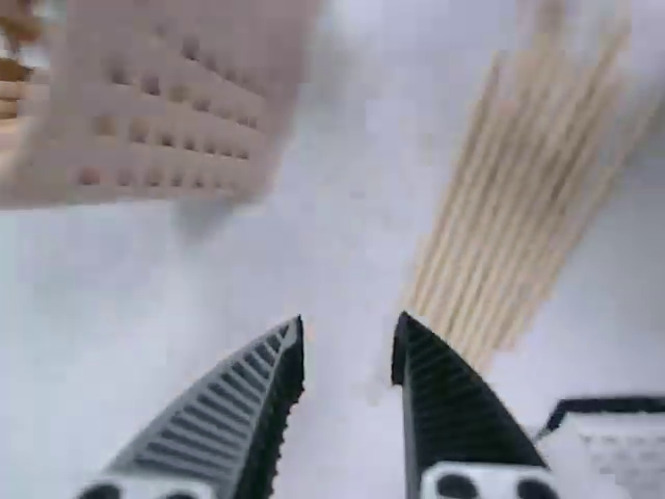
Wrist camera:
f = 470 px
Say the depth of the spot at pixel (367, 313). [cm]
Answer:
26.6 cm
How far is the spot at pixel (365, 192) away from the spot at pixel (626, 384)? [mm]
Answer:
161 mm
